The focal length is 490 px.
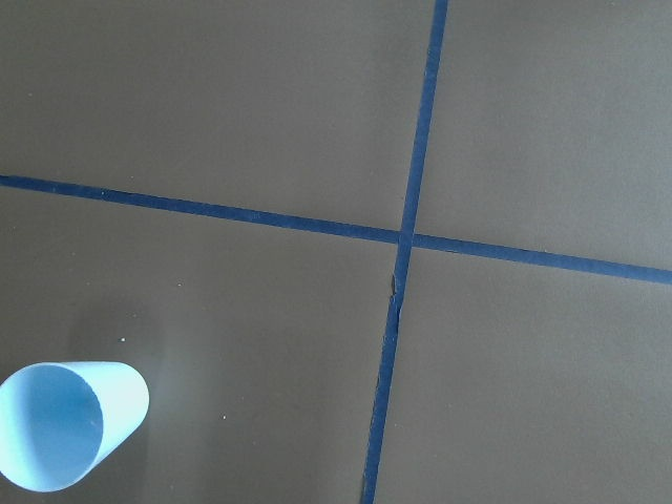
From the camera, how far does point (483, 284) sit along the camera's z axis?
36.6cm

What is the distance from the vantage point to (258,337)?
0.374m

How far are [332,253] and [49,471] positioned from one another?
9.30 inches

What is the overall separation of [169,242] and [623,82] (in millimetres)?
374

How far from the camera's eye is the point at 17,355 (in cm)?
38.5

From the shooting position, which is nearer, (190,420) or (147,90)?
(190,420)

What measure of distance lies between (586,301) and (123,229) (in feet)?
1.185

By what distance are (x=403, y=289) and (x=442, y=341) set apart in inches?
1.91

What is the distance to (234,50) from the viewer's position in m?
0.395

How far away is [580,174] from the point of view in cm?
36.9

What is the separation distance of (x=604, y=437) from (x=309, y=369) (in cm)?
22.1

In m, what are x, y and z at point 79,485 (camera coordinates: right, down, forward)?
(-0.199, 0.182, 0.373)

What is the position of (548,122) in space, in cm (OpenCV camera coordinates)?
(16.3, -9.9, 37.4)

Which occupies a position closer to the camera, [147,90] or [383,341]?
[383,341]

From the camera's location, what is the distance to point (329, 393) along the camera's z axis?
36.7cm

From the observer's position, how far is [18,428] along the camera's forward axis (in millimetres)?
315

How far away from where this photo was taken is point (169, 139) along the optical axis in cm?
39.2

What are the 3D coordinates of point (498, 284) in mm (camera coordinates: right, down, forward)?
(121, 25, 366)

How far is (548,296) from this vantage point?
363mm

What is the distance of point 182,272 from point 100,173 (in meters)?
0.107
